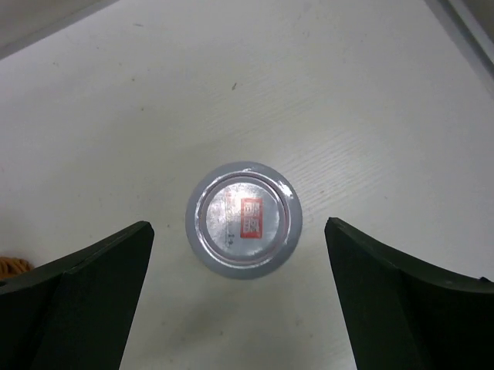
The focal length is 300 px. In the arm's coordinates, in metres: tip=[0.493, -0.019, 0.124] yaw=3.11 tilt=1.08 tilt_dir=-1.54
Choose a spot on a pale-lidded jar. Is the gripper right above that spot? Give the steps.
Pale-lidded jar: at (242, 220)
Spot straight below the gripper: (239, 227)
Gap right in the image: about 0.002 m
Gap up in the image: about 0.004 m
Image right, in the arm's axes = (cos(yaw), sin(yaw)) = (cos(3.11), sin(3.11)) = (-1.000, 0.032)
Image up, in the arm's axes = (-sin(yaw), cos(yaw)) = (-0.032, -1.000)
Move = gap right * image right + gap up * image up = 0.002 * (-1.000, 0.032) + 0.004 * (-0.032, -1.000) = (-0.002, -0.004) m
Target = tip + move = (0.493, -0.019) + (-0.002, -0.004) = (0.491, -0.023) m
Length of the move = sqrt((-0.002)^2 + (-0.004)^2) = 0.004 m
Lined up (within 0.02 m)? 0.004 < 0.02, so yes
